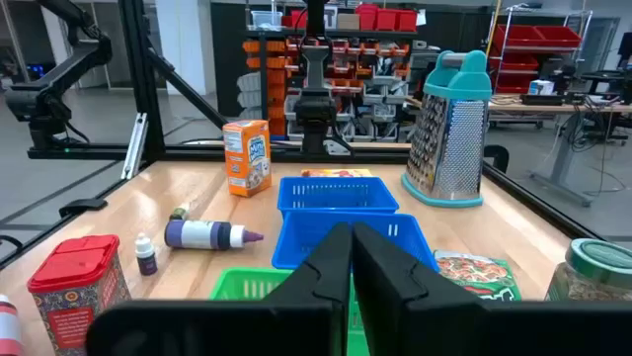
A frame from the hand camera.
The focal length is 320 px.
[request] I'm curious how long the purple-capped bottle near [209, 235] is. Tell me briefly.
[reply] Best guess, 11.9 cm.
[request] Tell me the width of the purple-capped bottle near [209, 235] in the real world. Answer in a sentence.
[reply] It's about 3.3 cm across.
